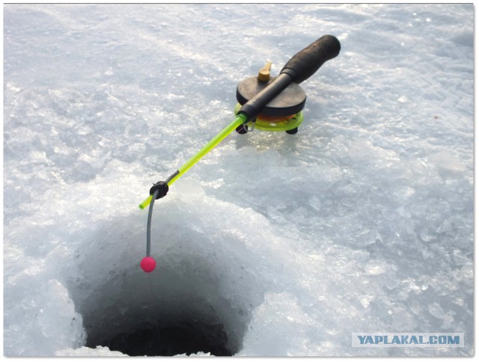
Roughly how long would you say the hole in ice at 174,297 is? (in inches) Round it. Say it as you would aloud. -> Six inches
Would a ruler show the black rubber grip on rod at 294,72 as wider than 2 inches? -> No
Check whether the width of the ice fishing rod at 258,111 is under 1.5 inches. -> No
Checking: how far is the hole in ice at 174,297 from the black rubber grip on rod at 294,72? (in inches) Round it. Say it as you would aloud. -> Eight inches
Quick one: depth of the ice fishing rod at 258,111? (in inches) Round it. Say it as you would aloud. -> Twenty-two inches
